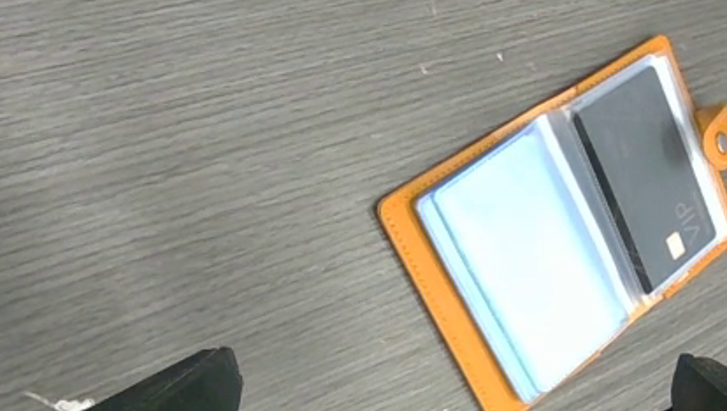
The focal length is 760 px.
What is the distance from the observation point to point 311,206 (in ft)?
0.892

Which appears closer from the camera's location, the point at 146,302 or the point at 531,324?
the point at 146,302

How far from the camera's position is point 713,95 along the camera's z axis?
0.344 m

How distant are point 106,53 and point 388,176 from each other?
10.0 centimetres

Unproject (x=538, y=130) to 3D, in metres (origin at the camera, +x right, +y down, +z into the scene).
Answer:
(0.069, -0.029, 0.296)

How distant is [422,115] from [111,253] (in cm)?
11.9

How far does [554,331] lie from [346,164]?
10.6cm

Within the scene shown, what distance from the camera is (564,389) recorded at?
309 mm

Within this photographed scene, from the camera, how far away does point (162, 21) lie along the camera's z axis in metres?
0.256

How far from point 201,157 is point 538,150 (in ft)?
0.415

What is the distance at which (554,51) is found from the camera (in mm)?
311

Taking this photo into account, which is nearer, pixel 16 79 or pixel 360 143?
pixel 16 79

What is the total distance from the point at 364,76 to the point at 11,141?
0.375 ft

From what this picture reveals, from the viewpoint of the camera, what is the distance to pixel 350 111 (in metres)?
0.278

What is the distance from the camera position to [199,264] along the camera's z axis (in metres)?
0.258

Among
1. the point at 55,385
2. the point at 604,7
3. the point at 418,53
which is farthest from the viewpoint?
the point at 604,7

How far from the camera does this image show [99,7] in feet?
0.820

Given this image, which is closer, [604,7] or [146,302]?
[146,302]

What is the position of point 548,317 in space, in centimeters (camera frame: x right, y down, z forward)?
(7.4, 4.4, 29.5)

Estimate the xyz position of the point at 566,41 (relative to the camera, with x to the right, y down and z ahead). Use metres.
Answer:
(0.085, -0.068, 0.314)

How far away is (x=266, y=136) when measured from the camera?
0.267 m

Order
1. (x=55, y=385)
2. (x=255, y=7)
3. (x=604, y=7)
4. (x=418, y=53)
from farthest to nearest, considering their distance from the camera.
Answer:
1. (x=604, y=7)
2. (x=418, y=53)
3. (x=255, y=7)
4. (x=55, y=385)

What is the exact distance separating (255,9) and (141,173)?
67 mm
